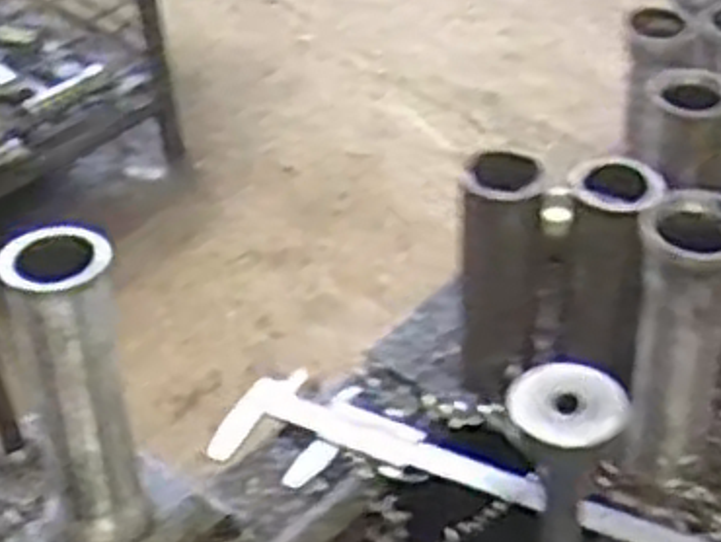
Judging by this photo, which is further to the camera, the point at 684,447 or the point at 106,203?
the point at 106,203

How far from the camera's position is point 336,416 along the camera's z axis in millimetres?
821

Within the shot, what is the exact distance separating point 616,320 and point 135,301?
1.581 m

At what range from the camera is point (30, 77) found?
8.064ft

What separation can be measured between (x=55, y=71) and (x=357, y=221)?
2.228 feet

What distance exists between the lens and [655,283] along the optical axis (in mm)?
677

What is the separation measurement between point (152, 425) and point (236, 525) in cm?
121.5

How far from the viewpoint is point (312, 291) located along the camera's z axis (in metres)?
2.168

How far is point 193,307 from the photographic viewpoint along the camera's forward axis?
2121mm

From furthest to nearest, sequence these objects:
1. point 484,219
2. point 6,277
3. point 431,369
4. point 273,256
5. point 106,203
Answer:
point 106,203 > point 273,256 > point 431,369 > point 484,219 > point 6,277

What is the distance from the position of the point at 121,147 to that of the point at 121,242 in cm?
24.3

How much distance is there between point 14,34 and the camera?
2.485 meters

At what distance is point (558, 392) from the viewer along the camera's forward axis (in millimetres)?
607

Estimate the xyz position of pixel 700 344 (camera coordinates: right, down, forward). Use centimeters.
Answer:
(18.6, 4.0, 68.7)

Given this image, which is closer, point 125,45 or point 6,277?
point 6,277

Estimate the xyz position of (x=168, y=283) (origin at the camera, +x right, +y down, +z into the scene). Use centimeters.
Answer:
(-33.8, 2.2, 225.4)

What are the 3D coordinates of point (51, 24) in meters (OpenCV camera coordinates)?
(-0.597, -0.478, 2.463)

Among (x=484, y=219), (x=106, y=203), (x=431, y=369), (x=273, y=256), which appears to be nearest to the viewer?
(x=484, y=219)

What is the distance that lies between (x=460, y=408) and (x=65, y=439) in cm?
25.2

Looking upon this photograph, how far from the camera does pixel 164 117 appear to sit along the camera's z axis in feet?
8.010

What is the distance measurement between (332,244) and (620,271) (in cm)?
156.8

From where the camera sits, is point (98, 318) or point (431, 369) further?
point (431, 369)

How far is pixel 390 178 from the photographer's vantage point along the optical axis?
2.341 metres
